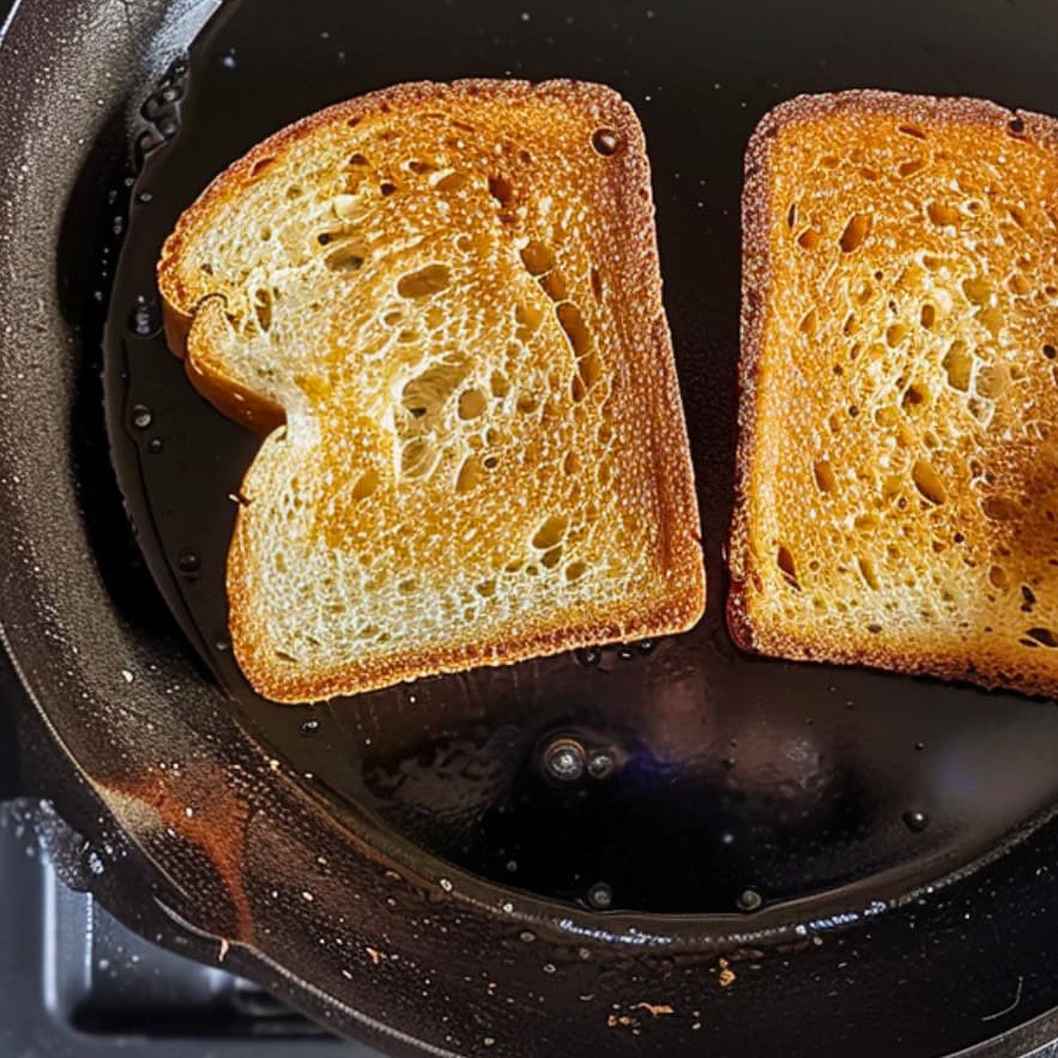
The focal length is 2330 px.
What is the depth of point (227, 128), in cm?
47.6
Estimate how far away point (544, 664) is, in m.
0.466
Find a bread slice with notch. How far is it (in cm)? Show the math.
Pixel: (440, 387)
Edges: (418, 85), (461, 667)
Size in pixels = sqrt((461 - 418)^2 + (667 - 85)^2) = 584 px
Actual size ≈ 11.5 cm
Depth = focal length * actual size / size in pixels = 2330 * 11.5 / 584 = 45.9 cm
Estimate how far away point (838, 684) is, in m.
0.467
